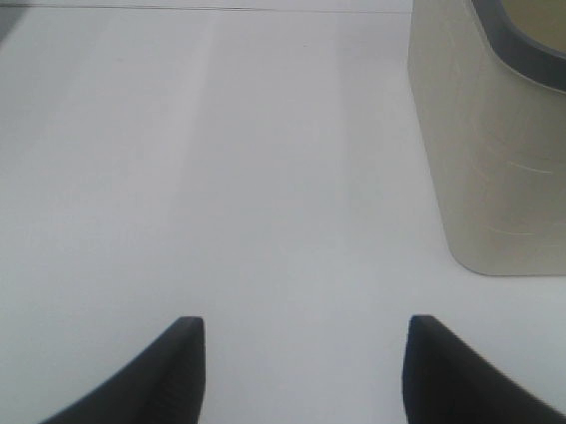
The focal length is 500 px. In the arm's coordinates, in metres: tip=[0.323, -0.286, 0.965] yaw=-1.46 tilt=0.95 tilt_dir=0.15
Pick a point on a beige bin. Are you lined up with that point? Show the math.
Beige bin: pixel (517, 79)
Going straight down, the gripper lands: below the image
Offset right in the image: about 0.114 m
Offset up in the image: about 0.175 m
Image right, in the arm's axes = (cos(yaw), sin(yaw)) = (cos(-1.46), sin(-1.46)) = (0.111, -0.994)
Image up, in the arm's axes = (-sin(yaw), cos(yaw)) = (0.994, 0.111)
Move = offset right * image right + offset up * image up = 0.114 * (0.111, -0.994) + 0.175 * (0.994, 0.111) = (0.187, -0.094) m
New position = tip + move = (0.323, -0.286) + (0.187, -0.094) = (0.510, -0.380) m
Length of the move = sqrt(0.187^2 + (-0.094)^2) = 0.209 m
Lined up (within 0.02 m)? 0.209 >= 0.02, so no
